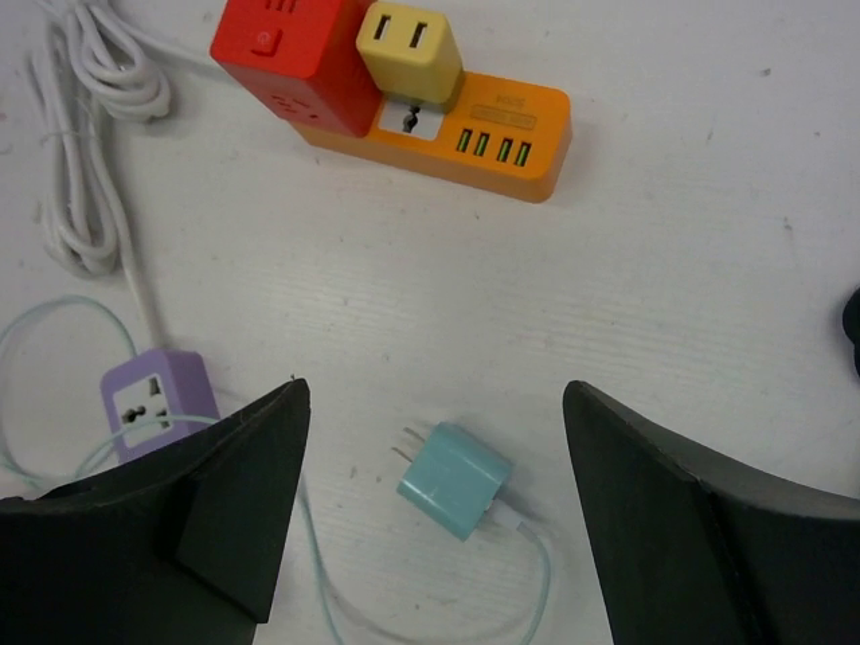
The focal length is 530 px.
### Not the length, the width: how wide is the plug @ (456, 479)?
My estimate is 4.2 cm.

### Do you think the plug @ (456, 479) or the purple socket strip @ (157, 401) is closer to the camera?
The closer one is the plug.

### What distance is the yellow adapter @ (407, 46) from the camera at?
It's 23.0 cm away.

